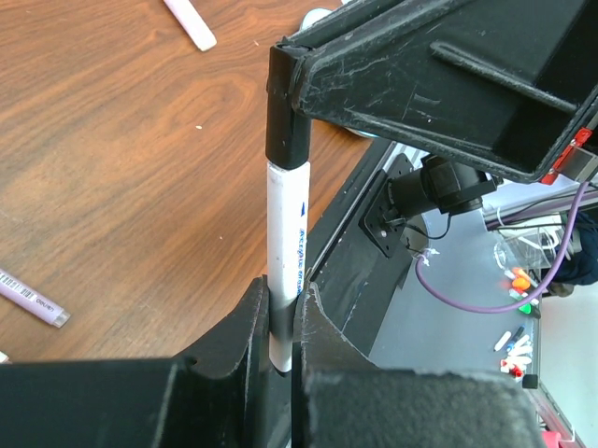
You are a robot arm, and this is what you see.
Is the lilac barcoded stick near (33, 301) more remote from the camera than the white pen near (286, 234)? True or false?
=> True
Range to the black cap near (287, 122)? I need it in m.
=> Approx. 0.093 m
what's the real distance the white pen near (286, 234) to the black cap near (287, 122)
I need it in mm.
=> Approx. 34 mm
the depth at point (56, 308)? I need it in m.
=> Approx. 0.229 m
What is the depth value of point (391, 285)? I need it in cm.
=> Approx. 49.3 cm
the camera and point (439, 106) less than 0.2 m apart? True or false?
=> True
